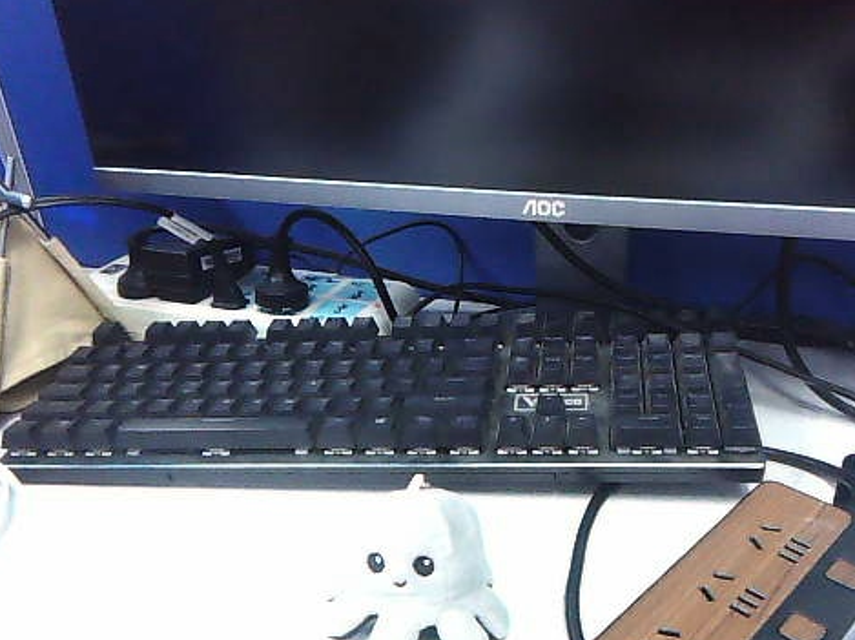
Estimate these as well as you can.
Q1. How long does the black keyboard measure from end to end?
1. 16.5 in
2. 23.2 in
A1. 1

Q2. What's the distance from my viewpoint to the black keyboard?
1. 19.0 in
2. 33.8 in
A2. 1

